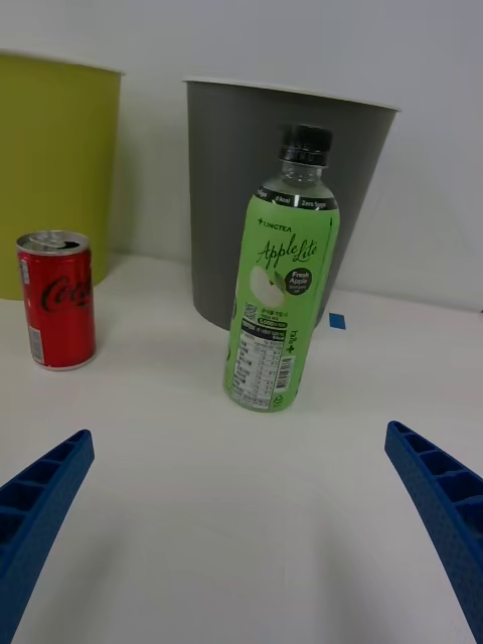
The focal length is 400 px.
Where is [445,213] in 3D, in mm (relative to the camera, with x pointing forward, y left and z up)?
(505, -265, 141)

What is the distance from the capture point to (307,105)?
294 mm

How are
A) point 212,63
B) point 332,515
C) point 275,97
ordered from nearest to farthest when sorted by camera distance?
point 332,515, point 275,97, point 212,63

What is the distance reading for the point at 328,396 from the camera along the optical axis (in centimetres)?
34.5

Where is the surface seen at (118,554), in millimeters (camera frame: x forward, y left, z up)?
(205, 64, -122)

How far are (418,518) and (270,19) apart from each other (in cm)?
49.7

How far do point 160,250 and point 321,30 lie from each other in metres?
0.331

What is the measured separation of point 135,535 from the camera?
215mm

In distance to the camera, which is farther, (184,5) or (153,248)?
(153,248)

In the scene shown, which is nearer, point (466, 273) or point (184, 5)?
point (184, 5)

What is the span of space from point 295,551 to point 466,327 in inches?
16.13

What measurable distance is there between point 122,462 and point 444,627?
0.650ft

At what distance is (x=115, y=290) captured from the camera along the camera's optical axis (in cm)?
47.3

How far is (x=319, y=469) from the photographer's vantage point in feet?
0.895

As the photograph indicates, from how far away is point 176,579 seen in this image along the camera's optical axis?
19.8cm

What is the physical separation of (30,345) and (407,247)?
465mm

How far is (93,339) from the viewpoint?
0.342m

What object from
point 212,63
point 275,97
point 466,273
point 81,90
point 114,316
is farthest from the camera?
point 466,273

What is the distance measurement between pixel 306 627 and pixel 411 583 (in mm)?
66

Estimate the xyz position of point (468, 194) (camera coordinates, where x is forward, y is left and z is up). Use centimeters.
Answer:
(49.1, -28.6, 16.1)

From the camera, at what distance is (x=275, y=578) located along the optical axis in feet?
0.672

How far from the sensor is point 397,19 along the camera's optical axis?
0.415 meters

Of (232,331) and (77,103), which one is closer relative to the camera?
(232,331)
